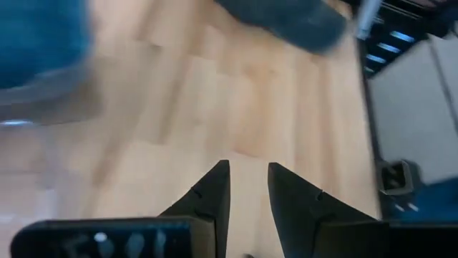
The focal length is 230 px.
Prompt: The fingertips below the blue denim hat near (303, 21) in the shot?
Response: Yes.

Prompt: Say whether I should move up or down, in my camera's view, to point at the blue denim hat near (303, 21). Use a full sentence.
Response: For the fingers to point right at the blue denim hat near (303, 21), the wrist-cam view says move up.

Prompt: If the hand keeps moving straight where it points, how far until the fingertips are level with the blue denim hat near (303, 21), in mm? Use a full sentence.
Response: For the fingertips to be even with the blue denim hat near (303, 21), the arm must advance 351 mm.

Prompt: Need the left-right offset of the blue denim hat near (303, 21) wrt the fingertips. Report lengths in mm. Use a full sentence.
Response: Measured sideways from the fingers, the position of the blue denim hat near (303, 21) is 115 mm right.

